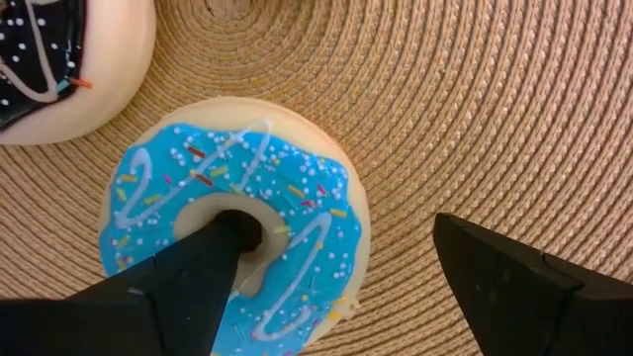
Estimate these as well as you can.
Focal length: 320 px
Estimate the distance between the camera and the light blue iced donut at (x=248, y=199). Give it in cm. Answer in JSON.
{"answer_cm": 8.5}
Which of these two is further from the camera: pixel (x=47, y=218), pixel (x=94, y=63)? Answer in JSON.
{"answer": "pixel (x=47, y=218)"}
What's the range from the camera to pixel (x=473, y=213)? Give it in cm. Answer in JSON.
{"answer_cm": 11.4}
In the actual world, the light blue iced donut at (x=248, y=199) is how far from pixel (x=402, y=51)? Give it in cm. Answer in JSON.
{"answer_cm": 6.9}
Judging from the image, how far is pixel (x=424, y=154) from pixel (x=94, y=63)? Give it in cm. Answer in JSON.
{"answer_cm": 10.1}
